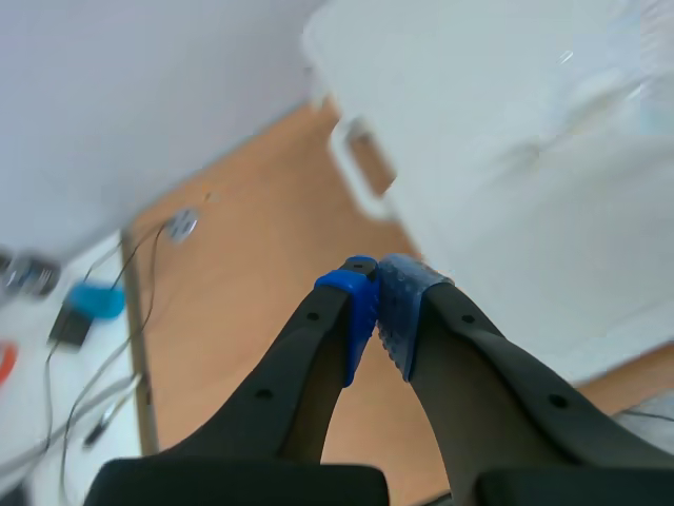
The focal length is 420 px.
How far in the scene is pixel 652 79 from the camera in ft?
1.115

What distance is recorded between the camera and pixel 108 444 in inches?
25.94

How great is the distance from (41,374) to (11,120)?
46.2 centimetres

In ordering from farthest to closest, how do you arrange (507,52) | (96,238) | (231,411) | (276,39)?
(96,238) → (276,39) → (507,52) → (231,411)

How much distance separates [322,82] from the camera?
489 millimetres

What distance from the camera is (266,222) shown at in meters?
0.733

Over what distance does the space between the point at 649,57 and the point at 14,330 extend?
44.56 inches

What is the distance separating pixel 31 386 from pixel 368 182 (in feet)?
2.559

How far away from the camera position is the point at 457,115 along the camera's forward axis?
40.1 cm

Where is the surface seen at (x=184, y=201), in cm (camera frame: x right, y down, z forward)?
(-31.8, -12.1, 84.2)

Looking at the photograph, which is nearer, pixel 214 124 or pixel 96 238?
pixel 214 124

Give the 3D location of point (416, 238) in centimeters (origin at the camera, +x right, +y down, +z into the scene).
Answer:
(6.6, -2.0, 36.1)

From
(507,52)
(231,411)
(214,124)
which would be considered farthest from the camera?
(214,124)

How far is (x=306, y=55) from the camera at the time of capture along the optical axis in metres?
0.529

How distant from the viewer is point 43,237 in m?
0.834

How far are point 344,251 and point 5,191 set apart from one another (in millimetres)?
618

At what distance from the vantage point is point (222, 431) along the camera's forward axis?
0.062 meters

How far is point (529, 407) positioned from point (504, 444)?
0.010 meters

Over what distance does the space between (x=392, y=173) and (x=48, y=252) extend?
0.815 metres

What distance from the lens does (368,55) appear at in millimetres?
482

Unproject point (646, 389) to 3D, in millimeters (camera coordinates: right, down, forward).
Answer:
(314, 132, 421)

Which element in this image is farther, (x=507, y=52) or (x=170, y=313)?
(x=170, y=313)

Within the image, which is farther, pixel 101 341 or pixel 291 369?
pixel 101 341
